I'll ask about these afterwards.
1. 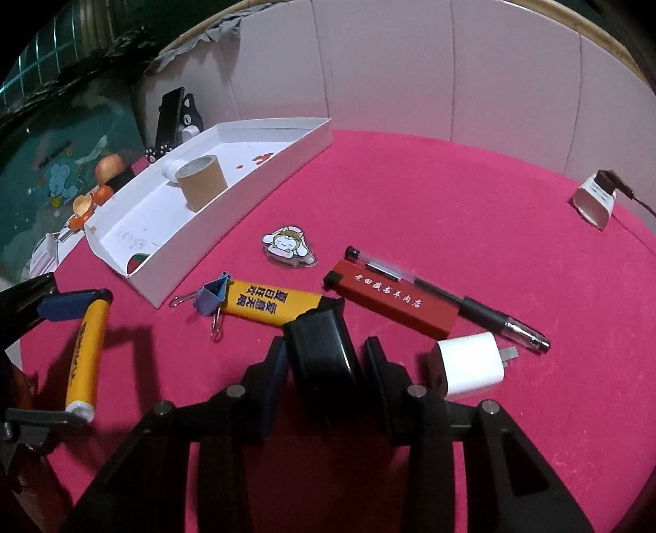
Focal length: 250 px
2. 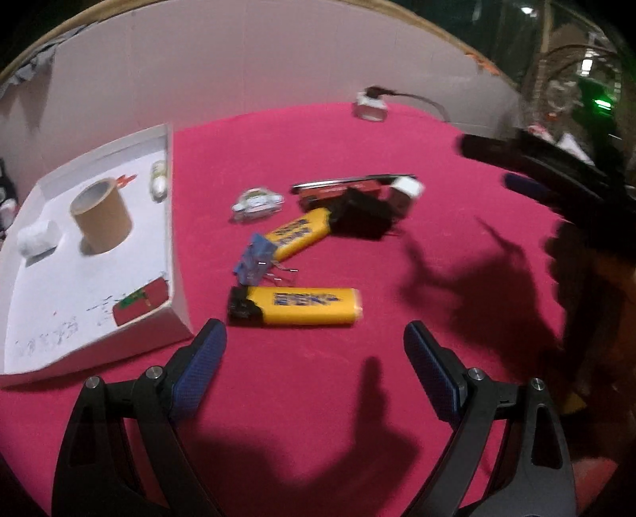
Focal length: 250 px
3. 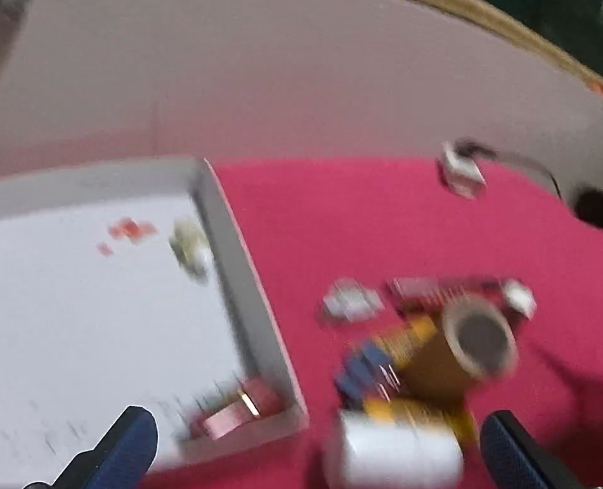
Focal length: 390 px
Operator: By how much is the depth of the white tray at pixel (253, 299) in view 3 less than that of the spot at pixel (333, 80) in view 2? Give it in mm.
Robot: 185
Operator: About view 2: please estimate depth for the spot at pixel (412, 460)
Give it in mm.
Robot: 95
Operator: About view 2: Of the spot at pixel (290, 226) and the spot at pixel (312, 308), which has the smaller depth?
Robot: spot at pixel (312, 308)
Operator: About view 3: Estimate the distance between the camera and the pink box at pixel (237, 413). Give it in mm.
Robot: 158
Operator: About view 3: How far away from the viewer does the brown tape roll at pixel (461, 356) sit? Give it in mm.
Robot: 178
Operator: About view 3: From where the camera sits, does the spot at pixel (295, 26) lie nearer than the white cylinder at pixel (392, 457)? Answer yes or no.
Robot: No.
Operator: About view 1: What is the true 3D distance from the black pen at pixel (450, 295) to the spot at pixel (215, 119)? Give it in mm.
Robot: 551
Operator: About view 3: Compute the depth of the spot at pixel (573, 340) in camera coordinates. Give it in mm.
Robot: 273
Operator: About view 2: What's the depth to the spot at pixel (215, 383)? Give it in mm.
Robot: 118
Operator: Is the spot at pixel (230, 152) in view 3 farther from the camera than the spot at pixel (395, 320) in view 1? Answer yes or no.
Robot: Yes.
